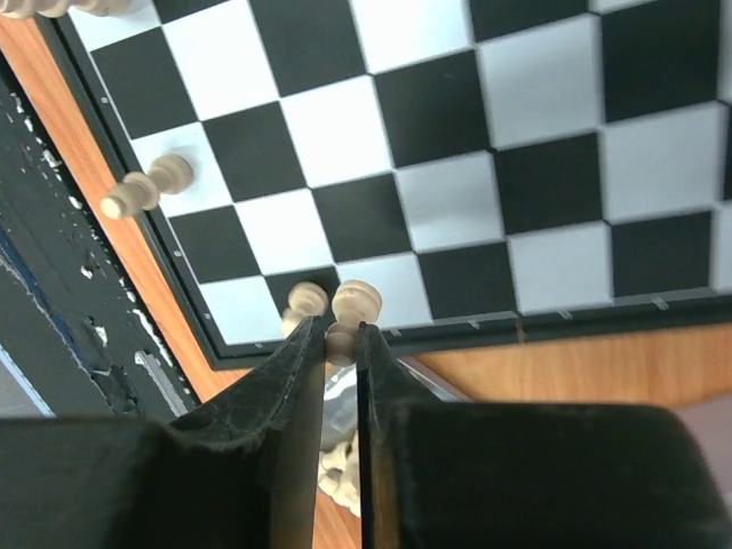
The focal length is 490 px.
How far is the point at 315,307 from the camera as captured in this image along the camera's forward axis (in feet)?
0.707

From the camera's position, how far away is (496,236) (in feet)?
0.629

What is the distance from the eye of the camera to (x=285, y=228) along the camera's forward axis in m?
0.209

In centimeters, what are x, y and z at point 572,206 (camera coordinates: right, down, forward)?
(7.6, -2.5, 18.0)

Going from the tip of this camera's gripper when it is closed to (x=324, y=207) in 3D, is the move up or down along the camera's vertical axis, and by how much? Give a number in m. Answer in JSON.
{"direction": "up", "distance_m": 0.044}

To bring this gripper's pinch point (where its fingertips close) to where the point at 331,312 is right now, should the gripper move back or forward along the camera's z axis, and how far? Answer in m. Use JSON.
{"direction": "forward", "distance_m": 0.074}

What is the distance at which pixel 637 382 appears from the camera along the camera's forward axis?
238 mm

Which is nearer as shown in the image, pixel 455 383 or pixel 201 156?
pixel 201 156

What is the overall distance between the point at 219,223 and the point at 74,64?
0.082 m

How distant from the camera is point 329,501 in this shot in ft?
1.093

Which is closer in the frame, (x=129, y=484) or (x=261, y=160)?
(x=129, y=484)

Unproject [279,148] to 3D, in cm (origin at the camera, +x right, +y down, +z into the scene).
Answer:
(-3.4, -4.9, 19.1)

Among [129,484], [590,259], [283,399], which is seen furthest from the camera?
[590,259]

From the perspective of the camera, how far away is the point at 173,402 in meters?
0.315

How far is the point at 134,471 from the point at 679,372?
10.18 inches

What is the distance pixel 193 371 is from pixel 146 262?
75 mm

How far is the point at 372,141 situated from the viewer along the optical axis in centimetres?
18.3

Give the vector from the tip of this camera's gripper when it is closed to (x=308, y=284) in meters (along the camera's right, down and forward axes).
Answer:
(-0.018, -0.013, 0.069)

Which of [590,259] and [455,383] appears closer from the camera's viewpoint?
[590,259]

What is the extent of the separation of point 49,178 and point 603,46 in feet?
0.837

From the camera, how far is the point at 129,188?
0.176m

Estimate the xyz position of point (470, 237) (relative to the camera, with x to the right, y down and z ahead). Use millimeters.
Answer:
(41, -15, 194)

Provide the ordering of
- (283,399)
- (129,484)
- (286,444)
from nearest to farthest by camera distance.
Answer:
(129,484) → (286,444) → (283,399)

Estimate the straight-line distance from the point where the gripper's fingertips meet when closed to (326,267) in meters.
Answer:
0.069

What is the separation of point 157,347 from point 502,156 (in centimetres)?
22.6

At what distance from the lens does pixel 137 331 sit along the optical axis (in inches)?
11.36

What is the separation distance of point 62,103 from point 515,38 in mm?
200
